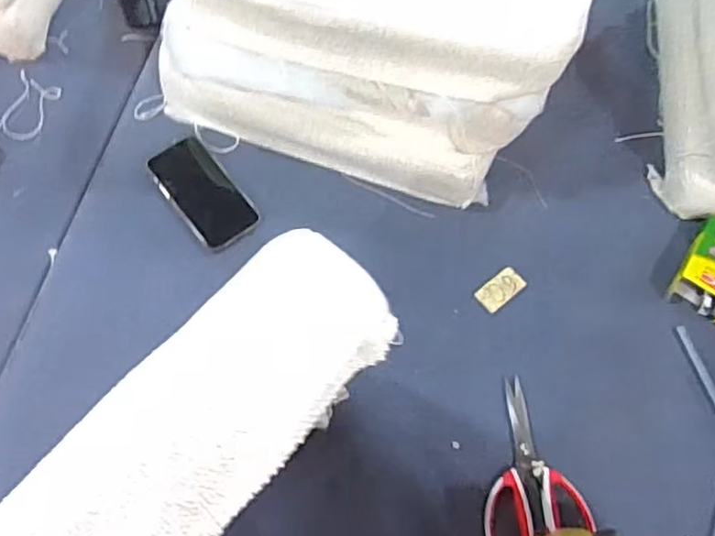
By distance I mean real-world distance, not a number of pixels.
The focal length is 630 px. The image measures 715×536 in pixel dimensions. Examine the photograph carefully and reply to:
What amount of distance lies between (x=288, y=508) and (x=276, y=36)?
20.03 inches

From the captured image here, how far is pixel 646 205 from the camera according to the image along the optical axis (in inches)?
34.62

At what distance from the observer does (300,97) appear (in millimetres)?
735

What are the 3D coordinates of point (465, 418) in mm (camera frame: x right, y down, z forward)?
(118, 166, 734)

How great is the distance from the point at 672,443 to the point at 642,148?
0.40 metres

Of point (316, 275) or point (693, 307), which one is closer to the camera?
point (316, 275)

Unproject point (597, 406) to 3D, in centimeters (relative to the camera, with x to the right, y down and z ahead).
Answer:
(26.8, 15.3, 75.1)

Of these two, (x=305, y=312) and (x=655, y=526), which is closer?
(x=305, y=312)

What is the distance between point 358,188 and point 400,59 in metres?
0.21

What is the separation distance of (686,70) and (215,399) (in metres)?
0.86

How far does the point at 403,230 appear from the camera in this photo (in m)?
0.82

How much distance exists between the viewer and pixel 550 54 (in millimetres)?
666

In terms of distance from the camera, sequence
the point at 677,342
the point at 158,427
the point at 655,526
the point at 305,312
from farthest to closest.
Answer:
the point at 677,342
the point at 655,526
the point at 305,312
the point at 158,427

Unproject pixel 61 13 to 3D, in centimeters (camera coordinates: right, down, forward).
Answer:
(-45.6, -39.4, 91.4)

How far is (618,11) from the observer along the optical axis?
3.316 feet

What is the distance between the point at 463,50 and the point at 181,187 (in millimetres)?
386

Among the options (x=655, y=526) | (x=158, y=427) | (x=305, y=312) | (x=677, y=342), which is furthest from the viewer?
(x=677, y=342)

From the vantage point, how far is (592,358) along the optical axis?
77.7cm

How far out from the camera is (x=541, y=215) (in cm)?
84.4

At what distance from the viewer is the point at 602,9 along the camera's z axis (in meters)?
1.00

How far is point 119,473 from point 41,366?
1.646 feet

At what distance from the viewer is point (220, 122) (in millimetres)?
821
